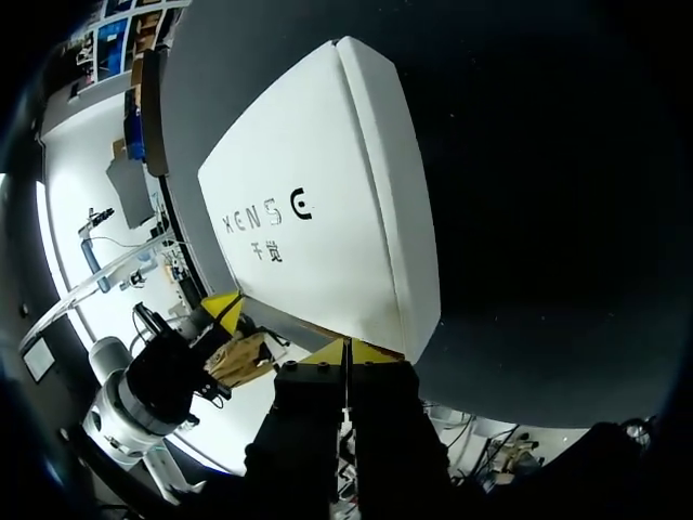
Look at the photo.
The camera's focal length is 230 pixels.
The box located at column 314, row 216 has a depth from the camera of 0.09 m.
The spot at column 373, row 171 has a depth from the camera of 0.07 m.
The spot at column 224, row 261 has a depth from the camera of 0.35 m.
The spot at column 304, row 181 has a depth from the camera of 0.09 m.
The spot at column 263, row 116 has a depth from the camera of 0.09 m.
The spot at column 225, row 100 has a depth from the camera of 0.17 m.
